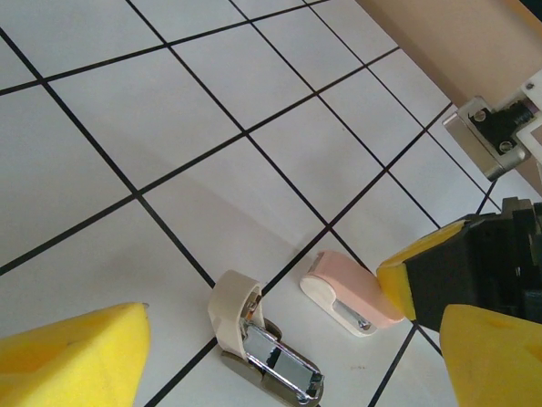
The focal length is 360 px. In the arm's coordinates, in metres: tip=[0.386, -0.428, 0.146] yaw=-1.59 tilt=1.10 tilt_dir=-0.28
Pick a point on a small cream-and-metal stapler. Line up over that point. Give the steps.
Small cream-and-metal stapler: pixel (256, 352)
Spot straight below the gripper: (185, 374)
Offset right in the picture ~ 0.032 m
Offset up in the picture ~ 0.011 m
Picture right, in the arm's axes = (cos(yaw), sin(yaw)) = (cos(-1.59), sin(-1.59)) = (-0.019, -1.000)
Picture up, in the arm's axes = (-sin(yaw), cos(yaw)) = (1.000, -0.019)
Move = offset right * picture right + offset up * picture up = 0.032 * (-0.019, -1.000) + 0.011 * (1.000, -0.019) = (0.010, -0.032) m
Goal = tip + move = (0.386, -0.428) + (0.010, -0.032) = (0.396, -0.460) m
Distance to move = sqrt(0.010**2 + (-0.032)**2) = 0.034 m
Lined up before the move (within 0.02 m)? 0.034 >= 0.02, so no
